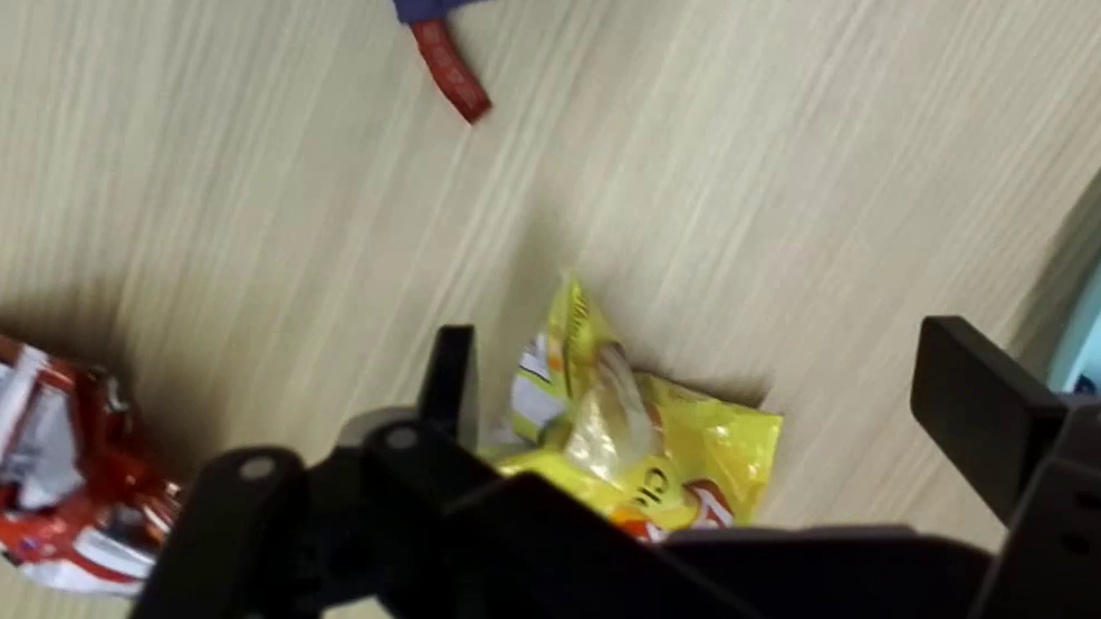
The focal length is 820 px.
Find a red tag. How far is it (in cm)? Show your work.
Position in the image: (452, 72)
Endpoints: (421, 21), (479, 118)
Apparent span = sqrt((479 - 421)^2 + (118 - 21)^2) = 113 px
Actual span: about 4.0 cm
Depth = focal length * actual span / apparent span = 820 * 4.0 / 113 = 29.0 cm
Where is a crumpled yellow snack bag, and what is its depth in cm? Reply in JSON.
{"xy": [653, 455], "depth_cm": 29.6}
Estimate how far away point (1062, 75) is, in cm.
30.5
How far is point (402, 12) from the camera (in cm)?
29.4
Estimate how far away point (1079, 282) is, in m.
0.334
